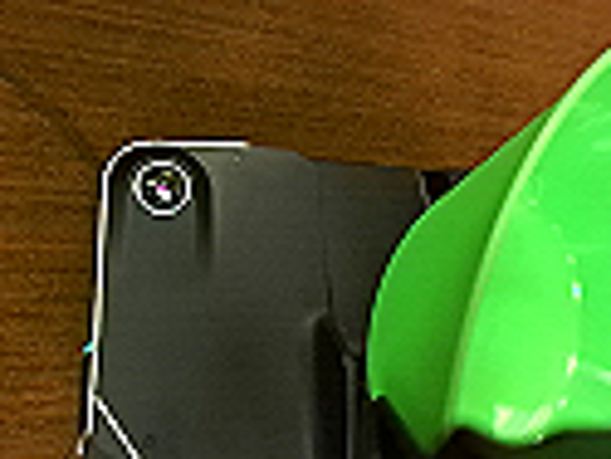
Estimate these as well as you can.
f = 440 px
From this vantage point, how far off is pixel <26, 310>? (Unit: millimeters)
~521 mm
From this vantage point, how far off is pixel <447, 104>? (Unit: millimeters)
~903 mm
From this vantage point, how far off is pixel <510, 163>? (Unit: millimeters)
~114 mm
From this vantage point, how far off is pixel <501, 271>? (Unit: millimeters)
~157 mm
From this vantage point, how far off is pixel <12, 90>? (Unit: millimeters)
~621 mm
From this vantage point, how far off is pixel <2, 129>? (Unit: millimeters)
~590 mm
